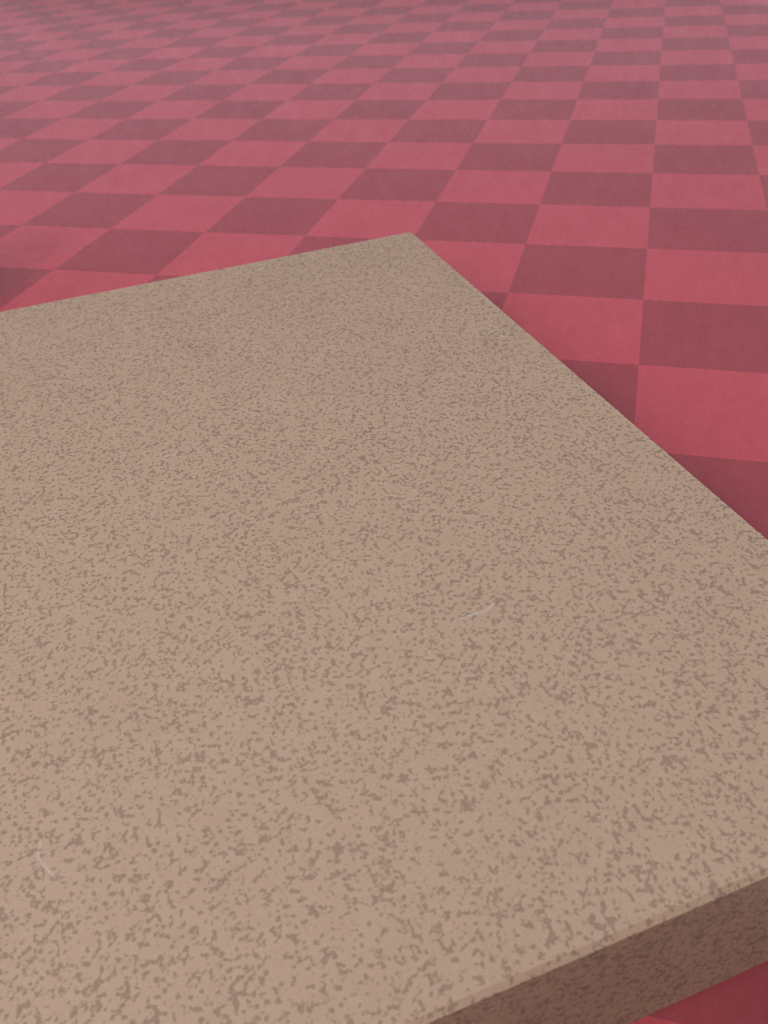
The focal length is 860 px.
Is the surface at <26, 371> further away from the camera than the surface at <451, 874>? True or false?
true
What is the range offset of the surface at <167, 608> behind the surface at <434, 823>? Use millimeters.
about 39 mm
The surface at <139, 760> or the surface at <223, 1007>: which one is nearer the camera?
the surface at <223, 1007>
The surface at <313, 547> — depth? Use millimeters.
about 173 mm
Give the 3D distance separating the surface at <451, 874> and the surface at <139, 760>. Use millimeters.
about 52 mm
